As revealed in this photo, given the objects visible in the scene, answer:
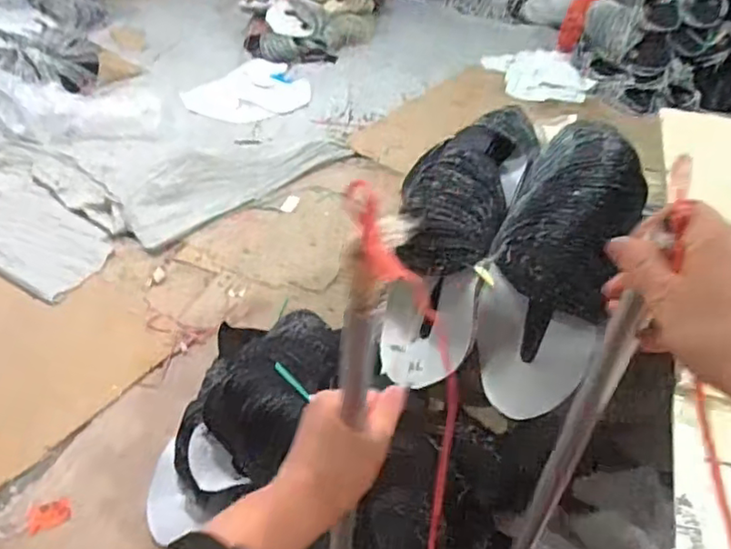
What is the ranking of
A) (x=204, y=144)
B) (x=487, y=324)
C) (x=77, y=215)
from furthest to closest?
(x=204, y=144) > (x=77, y=215) > (x=487, y=324)

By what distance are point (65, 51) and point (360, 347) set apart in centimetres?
236.1

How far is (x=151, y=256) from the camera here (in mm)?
1643

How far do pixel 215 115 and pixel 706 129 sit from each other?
1774 mm

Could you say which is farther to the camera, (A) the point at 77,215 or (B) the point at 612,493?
(A) the point at 77,215

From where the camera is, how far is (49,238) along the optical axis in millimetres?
1639

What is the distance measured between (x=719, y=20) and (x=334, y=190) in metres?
1.577

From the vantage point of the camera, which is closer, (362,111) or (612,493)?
(612,493)

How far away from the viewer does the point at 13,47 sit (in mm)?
2161

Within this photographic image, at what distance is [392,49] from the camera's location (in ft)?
9.013

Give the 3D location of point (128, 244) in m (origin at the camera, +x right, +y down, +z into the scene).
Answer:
(-0.636, -0.082, 1.649)

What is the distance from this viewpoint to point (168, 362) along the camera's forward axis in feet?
4.477

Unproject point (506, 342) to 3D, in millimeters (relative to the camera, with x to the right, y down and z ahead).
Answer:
(213, 102, 926)

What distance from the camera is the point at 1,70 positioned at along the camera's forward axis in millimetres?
2072

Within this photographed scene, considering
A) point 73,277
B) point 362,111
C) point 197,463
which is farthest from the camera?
point 362,111

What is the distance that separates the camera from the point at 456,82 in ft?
8.280

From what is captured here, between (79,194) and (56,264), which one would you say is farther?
(79,194)

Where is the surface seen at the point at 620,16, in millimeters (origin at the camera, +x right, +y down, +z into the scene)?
(942, -952, 2269)

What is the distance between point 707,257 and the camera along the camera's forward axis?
311 mm

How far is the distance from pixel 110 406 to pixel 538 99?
1928 mm

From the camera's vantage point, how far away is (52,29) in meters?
2.325

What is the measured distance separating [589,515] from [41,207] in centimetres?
156.7

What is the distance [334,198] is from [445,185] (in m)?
0.877
